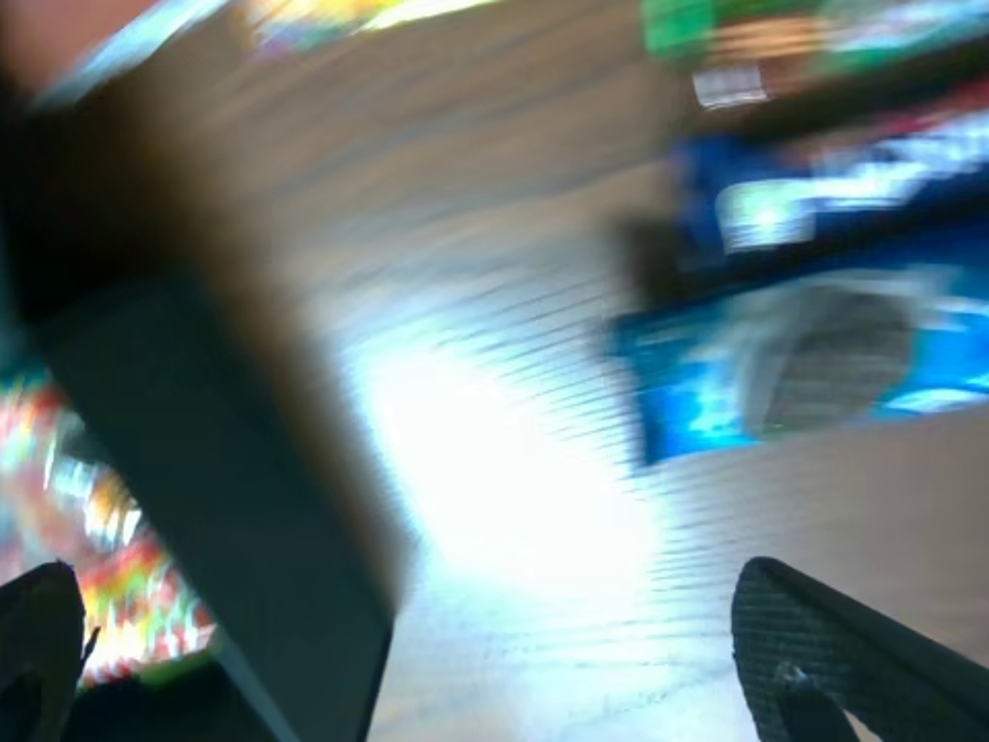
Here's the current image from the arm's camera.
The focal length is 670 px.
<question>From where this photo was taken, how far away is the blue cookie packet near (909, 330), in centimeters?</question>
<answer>15.6</answer>
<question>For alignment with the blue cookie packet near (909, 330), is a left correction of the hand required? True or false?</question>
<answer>false</answer>
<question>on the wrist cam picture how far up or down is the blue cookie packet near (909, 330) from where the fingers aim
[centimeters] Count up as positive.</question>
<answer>+1.4</answer>
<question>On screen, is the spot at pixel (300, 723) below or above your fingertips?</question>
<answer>below</answer>
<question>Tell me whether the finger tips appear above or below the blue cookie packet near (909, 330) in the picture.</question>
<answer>below</answer>
